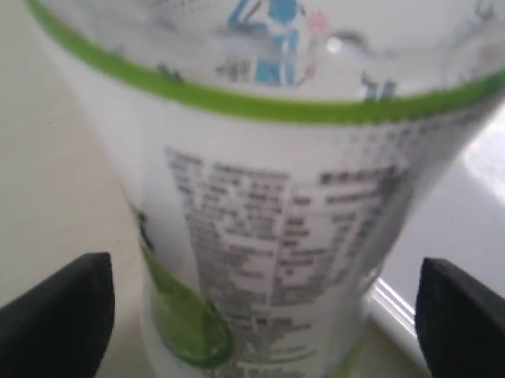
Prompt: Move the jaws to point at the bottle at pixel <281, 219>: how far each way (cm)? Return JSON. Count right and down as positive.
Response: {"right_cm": 0.0, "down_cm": -4.5}

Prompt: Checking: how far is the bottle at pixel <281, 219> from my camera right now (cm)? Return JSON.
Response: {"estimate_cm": 5.9}

